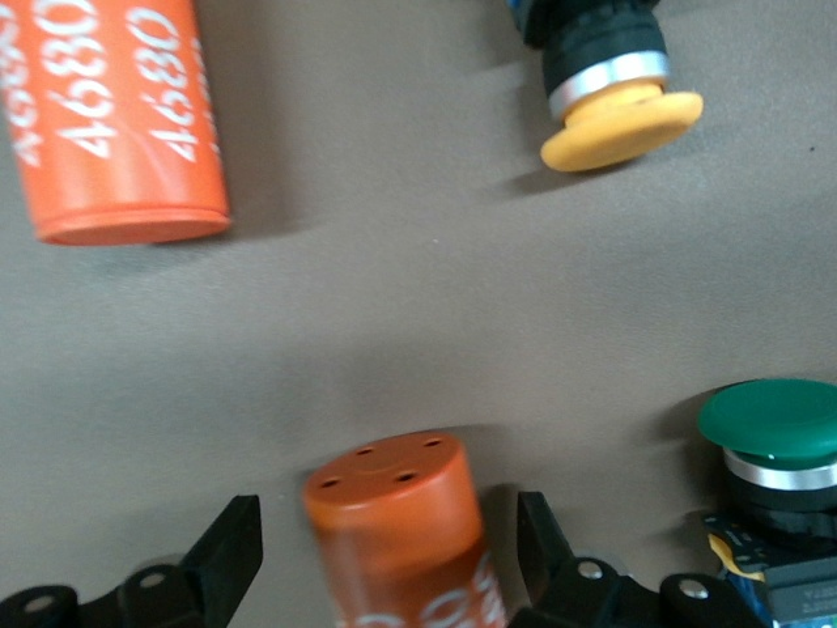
1. how much to move the arm left or right and up or down so it lines up with the orange cylinder at (394, 509)
(Unit: centimetres)
I'd say 0.4 cm to the right and 2.1 cm up.
2. how much to move the arm left or right and up or down so it lines up with the green-capped button
(Unit: centimetres)
I'd say 10.1 cm to the right and 3.9 cm up.
3. So how far away from us is the orange cylinder at (394, 509) in this picture? (Unit: centimetres)
About 12.0 cm.
4. Camera distance of the green-capped button? (Unit: centimetres)
Looks like 13.0 cm.
